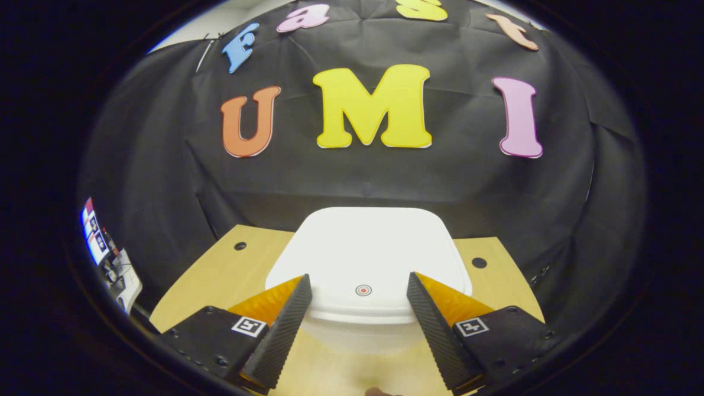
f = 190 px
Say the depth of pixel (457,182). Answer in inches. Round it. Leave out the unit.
19

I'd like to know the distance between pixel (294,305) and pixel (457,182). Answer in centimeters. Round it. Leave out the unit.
54

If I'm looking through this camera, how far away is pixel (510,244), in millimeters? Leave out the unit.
518

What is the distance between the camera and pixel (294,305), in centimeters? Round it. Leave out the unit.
11

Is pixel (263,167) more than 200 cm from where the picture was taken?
No.

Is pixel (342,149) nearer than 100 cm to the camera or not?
Yes.

